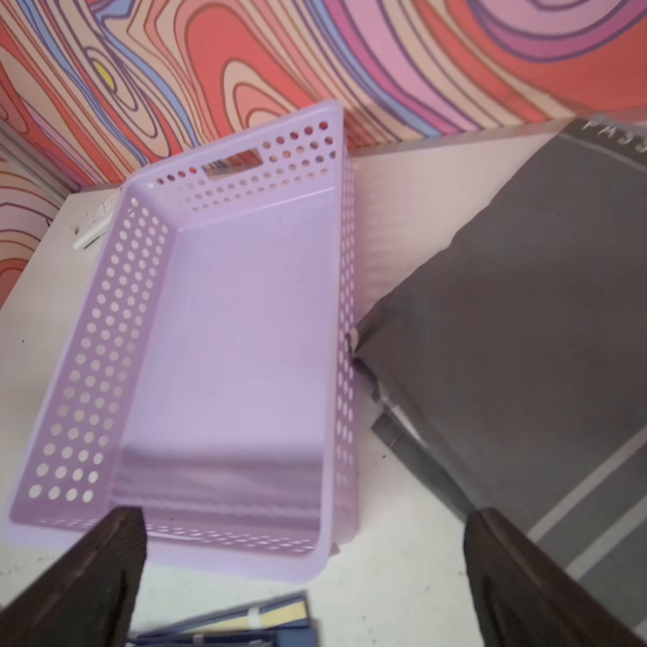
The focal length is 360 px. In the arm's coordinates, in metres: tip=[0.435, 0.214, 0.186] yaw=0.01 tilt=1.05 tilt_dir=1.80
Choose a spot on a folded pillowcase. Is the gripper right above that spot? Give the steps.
Folded pillowcase: pixel (595, 335)
Where the gripper would land: (410, 548)
Error right in the picture: about 0.133 m
Error up in the picture: about 0.109 m
Picture right, in the arm's axes = (cos(yaw), sin(yaw)) = (cos(0.01), sin(0.01)) = (1.000, 0.010)
Picture up, in the arm's axes = (-sin(yaw), cos(yaw)) = (-0.010, 1.000)
Move = error right * picture right + error up * picture up = 0.133 * (1.000, 0.010) + 0.109 * (-0.010, 1.000) = (0.132, 0.110) m
Goal = tip + move = (0.435, 0.214) + (0.132, 0.110) = (0.567, 0.324) m
Distance to move = sqrt(0.132^2 + 0.110^2) = 0.172 m
Lined up (within 0.02 m)? 0.172 >= 0.02, so no
